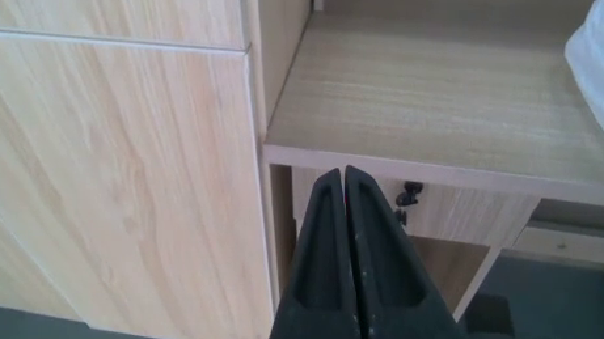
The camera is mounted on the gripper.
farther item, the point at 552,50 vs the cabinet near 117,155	The point at 552,50
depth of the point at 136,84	45.7 centimetres
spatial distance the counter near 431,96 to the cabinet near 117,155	39.3 centimetres
